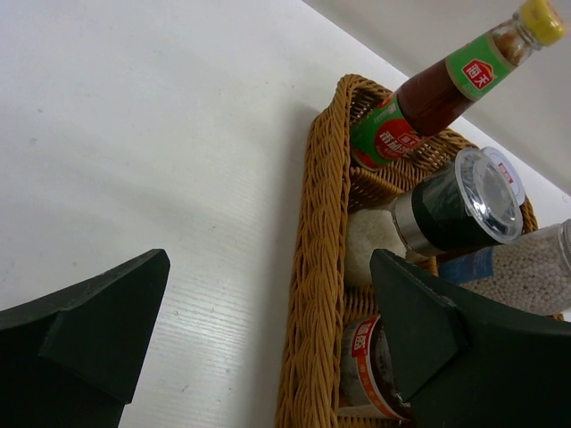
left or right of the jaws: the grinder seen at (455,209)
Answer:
right
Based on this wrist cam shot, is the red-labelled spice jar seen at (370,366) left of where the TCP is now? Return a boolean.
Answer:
false
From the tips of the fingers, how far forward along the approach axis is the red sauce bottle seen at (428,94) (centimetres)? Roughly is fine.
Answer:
17 centimetres
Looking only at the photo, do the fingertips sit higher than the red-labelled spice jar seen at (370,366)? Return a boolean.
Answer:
true
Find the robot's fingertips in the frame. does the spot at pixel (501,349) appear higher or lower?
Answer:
lower
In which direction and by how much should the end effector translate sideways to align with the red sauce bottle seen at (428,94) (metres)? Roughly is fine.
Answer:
right by 0.12 metres
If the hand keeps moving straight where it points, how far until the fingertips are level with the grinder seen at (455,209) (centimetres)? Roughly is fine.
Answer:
5 centimetres
